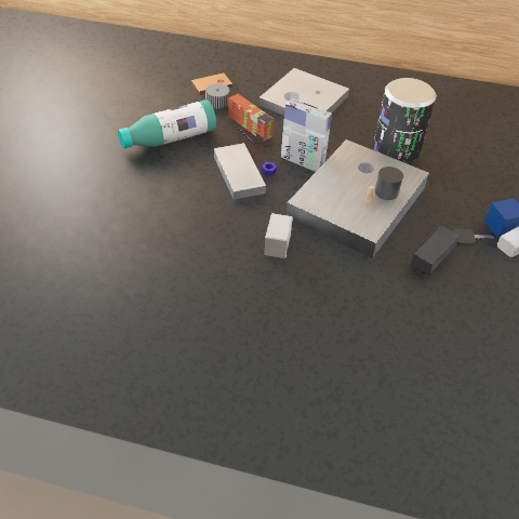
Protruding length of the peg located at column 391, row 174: 32 millimetres
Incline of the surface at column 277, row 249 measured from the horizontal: 90 deg
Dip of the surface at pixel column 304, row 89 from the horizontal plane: 1 deg
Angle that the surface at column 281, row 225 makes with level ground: 0 deg
